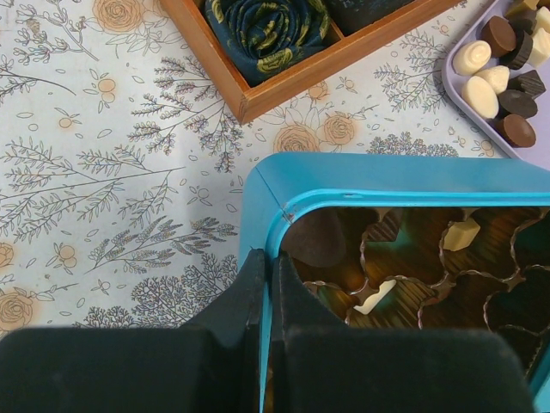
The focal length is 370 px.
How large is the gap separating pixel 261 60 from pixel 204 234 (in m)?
0.130

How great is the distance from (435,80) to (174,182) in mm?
250

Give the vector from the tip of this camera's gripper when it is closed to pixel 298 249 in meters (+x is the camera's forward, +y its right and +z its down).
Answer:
(0.032, 0.013, 0.000)

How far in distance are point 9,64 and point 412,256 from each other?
316 mm

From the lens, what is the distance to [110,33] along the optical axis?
0.293m

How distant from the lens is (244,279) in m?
0.108

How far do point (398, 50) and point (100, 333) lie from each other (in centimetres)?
36.2

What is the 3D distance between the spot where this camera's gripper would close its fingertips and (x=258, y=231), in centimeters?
1.2

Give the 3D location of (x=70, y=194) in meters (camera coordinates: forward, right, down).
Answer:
(0.269, -0.149, -0.008)

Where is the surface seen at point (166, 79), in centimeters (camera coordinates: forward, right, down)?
(29.5, -8.7, -10.1)

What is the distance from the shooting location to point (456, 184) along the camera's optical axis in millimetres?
160

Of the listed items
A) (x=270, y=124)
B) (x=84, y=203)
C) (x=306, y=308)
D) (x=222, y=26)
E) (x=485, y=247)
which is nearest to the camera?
(x=306, y=308)

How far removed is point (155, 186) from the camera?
0.919ft

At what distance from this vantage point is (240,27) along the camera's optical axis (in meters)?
0.267

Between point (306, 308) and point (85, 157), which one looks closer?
point (306, 308)

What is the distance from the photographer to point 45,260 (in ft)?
0.850

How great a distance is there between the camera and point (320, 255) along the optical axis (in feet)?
0.611

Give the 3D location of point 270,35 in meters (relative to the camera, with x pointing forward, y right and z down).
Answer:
(0.276, -0.003, -0.127)

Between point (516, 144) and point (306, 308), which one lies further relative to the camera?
point (516, 144)

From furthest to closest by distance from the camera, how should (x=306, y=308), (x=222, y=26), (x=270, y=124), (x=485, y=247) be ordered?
(x=270, y=124)
(x=222, y=26)
(x=485, y=247)
(x=306, y=308)

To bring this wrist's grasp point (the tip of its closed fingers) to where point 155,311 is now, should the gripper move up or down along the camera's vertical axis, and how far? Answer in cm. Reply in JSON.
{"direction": "down", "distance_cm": 5.6}

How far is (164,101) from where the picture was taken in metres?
0.292

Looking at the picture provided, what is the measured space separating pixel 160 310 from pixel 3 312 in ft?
0.342

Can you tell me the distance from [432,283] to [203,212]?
0.167 m

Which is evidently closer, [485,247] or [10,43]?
[485,247]

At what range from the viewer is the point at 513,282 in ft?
0.682

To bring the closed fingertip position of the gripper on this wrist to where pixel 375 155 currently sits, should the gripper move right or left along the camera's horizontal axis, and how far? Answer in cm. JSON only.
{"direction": "right", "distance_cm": 5.6}
